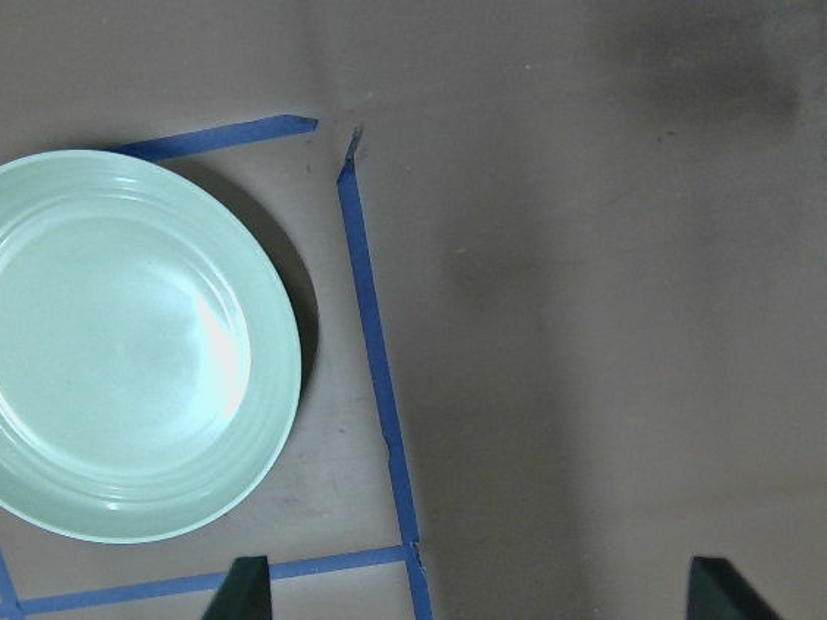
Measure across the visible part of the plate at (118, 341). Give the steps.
Actual size ≈ 19.7 cm
Edges: (117, 155), (117, 542)
Size in the image = 542 - 155 = 387 px
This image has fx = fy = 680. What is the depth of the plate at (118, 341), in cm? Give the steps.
Distance from the camera = focal length × actual size / size in the image = 680 × 19.7 / 387 = 34.6 cm
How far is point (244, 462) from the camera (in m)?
0.35
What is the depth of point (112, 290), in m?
0.35
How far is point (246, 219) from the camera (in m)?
0.34
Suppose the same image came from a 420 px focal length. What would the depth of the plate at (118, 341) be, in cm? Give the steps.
Distance from the camera = focal length × actual size / size in the image = 420 × 19.7 / 387 = 21.4 cm
